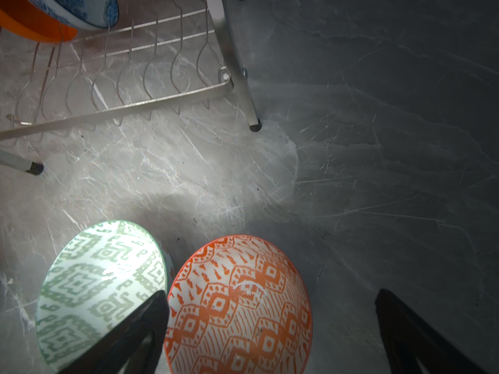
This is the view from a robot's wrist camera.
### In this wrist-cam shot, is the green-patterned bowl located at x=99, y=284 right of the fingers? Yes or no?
No.

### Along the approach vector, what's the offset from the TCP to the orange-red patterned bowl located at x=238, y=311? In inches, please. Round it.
3 inches.

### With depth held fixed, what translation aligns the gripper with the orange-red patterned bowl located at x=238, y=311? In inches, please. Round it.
Left: 1 inch, down: 4 inches.

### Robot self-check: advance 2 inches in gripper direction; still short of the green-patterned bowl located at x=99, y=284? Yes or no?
Yes.

